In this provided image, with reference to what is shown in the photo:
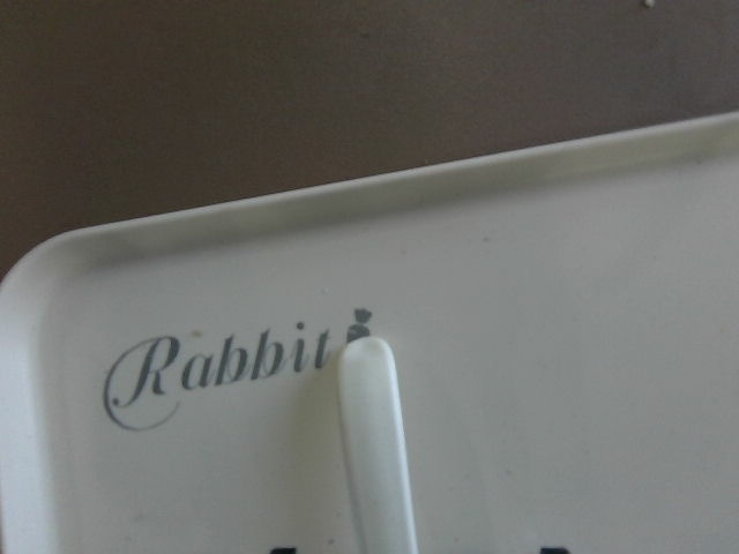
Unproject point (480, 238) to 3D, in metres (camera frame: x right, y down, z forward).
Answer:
(0.034, -0.011, 0.165)

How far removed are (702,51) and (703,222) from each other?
55 millimetres

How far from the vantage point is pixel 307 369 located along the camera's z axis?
0.164 metres

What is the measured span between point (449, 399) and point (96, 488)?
113mm

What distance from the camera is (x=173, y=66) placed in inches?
7.05

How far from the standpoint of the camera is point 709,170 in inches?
6.37

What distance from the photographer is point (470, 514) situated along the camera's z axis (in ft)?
0.517

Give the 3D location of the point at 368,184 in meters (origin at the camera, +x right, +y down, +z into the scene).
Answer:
(-0.001, -0.027, 0.158)

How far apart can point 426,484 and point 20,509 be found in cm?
12.1

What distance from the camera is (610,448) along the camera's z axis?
0.157 meters

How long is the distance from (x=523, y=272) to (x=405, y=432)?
6.0 centimetres

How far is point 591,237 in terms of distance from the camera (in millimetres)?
162

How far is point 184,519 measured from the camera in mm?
163

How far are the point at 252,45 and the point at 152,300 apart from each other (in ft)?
0.296

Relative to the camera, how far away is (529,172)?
16.2 centimetres

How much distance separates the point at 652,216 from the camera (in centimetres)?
16.2

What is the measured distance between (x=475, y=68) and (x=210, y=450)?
14.7 cm

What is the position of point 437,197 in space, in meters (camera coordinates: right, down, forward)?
(0.020, -0.024, 0.165)
